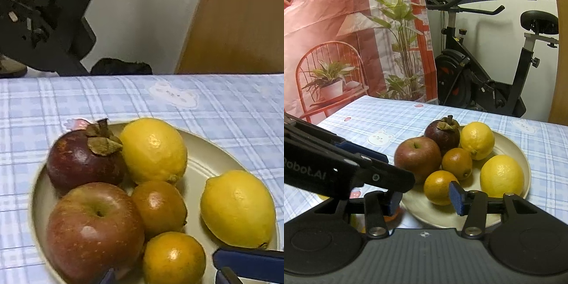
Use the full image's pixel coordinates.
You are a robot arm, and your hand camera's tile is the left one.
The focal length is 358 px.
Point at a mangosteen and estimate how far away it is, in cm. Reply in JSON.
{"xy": [82, 161], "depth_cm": 23.4}
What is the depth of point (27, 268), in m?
0.227
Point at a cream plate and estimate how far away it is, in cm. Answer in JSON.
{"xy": [218, 159], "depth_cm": 31.8}
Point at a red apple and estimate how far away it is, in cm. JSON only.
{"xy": [94, 233], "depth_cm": 19.5}
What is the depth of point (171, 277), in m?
0.215
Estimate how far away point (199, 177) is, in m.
0.314
